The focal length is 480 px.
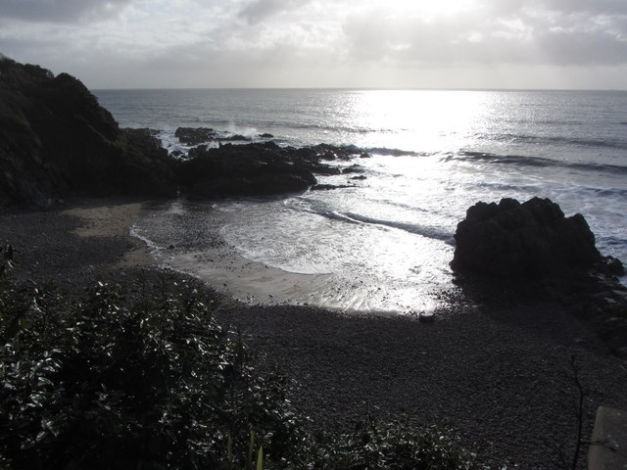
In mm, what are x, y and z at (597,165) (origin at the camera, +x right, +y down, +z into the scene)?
(20217, -4923, 34031)

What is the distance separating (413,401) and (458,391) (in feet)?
3.36

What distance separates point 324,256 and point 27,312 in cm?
1326

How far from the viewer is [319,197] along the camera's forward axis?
90.7 feet

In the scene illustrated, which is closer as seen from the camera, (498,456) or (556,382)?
(498,456)

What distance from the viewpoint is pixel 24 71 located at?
27.0 metres

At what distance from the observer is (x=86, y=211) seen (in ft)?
71.9

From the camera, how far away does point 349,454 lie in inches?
177

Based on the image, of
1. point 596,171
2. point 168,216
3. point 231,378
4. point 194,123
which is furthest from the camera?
point 194,123

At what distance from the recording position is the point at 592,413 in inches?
348

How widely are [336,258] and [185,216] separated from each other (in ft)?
28.8

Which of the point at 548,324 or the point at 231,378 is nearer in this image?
the point at 231,378

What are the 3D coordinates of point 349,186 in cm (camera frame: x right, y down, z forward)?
(231, -313, 3081)

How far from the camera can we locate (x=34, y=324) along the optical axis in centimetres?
414

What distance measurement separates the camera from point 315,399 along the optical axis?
866 cm

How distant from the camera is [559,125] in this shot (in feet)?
195

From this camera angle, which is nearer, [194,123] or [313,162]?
[313,162]

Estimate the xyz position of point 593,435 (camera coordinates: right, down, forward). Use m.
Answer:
(4.45, 3.19, 7.59)

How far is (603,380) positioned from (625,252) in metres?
9.67

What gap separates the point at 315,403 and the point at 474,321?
5899mm

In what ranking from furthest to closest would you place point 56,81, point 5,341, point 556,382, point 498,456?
point 56,81 → point 556,382 → point 498,456 → point 5,341

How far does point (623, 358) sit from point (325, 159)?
1283 inches

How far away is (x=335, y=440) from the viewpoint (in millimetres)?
5070
